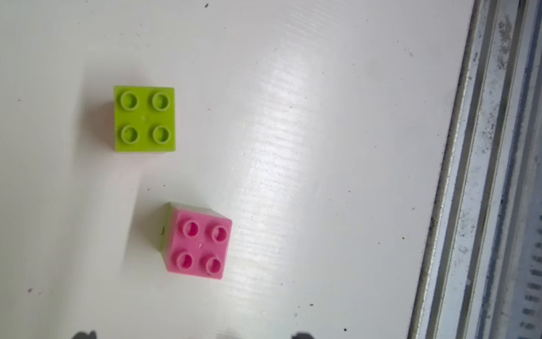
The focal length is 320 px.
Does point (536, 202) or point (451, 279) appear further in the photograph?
point (536, 202)

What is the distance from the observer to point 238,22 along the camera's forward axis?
0.711 feet

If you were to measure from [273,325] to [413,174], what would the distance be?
6.06 inches

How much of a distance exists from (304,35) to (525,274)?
270 millimetres

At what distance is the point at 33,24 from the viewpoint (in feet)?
0.524

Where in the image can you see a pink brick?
(197, 242)

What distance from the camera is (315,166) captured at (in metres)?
0.246

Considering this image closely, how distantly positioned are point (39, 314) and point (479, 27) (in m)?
0.383

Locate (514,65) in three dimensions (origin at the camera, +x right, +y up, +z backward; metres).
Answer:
(0.195, 0.082, -0.325)

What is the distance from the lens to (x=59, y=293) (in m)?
0.169

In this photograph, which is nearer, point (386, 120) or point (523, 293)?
point (386, 120)

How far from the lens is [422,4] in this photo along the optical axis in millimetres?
285

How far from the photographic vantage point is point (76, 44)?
0.171m

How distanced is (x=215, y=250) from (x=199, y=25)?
0.135m

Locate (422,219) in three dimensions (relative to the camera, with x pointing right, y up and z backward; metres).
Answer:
(0.113, -0.037, -0.289)

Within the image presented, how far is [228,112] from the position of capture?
0.215 metres

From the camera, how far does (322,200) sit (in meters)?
0.249

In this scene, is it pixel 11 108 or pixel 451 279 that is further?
pixel 451 279

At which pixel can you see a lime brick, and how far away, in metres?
[144, 118], 0.155 metres
